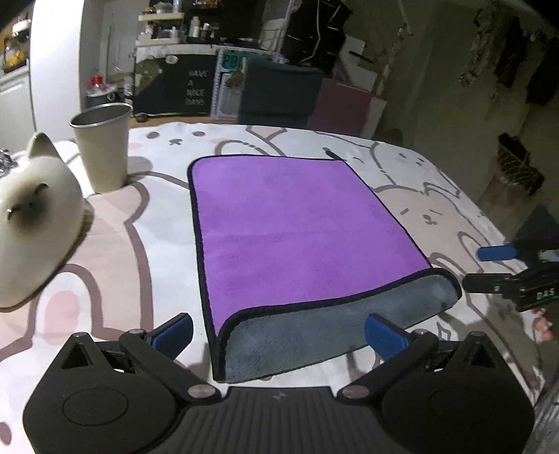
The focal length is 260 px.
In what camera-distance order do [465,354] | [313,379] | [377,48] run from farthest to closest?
[377,48] > [313,379] > [465,354]

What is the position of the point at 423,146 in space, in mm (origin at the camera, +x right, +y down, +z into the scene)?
(1647, -1231, 2451)

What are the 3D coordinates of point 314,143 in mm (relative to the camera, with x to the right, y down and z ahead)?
(76, -239, 518)

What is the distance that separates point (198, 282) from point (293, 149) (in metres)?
0.346

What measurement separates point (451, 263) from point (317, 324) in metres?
0.277

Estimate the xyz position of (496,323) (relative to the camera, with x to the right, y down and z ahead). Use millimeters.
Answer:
(325, 102, 278)

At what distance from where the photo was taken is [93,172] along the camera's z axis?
25.3 cm

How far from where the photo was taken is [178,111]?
5.500ft

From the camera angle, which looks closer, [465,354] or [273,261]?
[465,354]

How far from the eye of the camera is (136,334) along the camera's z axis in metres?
0.093

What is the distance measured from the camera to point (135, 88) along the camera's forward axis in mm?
1407

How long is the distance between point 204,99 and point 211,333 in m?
2.005

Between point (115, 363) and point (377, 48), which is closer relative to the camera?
point (115, 363)

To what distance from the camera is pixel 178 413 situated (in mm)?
51

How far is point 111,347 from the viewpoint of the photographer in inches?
3.31

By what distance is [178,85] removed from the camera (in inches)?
59.85

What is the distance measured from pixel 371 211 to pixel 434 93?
2909 mm

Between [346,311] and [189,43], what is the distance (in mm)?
2003

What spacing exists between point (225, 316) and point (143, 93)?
2007 millimetres

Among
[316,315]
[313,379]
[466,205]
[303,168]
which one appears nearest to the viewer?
[313,379]

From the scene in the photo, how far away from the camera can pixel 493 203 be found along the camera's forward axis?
5.864 ft

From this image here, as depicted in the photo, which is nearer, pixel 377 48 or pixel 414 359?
pixel 414 359

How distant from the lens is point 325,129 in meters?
1.893
